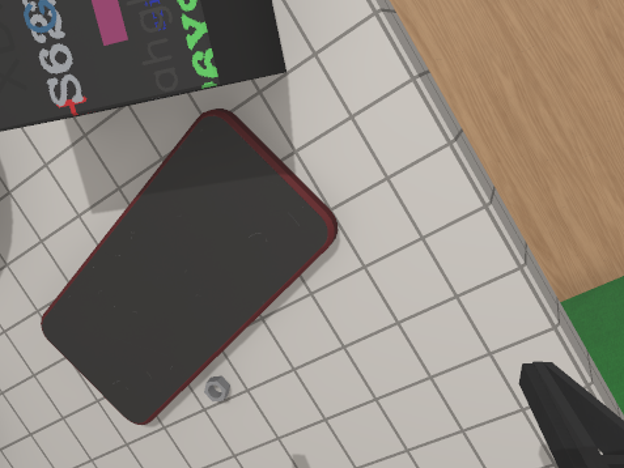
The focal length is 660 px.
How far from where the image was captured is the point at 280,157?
0.25m

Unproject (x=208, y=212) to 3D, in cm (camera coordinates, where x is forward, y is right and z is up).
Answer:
(25.9, -4.1, 0.8)

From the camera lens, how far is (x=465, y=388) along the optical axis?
0.26m

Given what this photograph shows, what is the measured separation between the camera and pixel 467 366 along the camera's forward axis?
0.25m

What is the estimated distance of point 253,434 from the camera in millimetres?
294

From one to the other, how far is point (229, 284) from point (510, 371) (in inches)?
4.52

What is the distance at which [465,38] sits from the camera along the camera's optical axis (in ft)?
3.22

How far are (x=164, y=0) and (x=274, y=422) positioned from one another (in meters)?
0.18

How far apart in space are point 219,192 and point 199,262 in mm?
31

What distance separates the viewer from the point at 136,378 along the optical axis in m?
0.29

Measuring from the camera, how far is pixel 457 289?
245 millimetres

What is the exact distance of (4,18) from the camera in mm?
204

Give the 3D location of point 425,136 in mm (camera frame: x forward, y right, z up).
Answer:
(232, 40, 34)
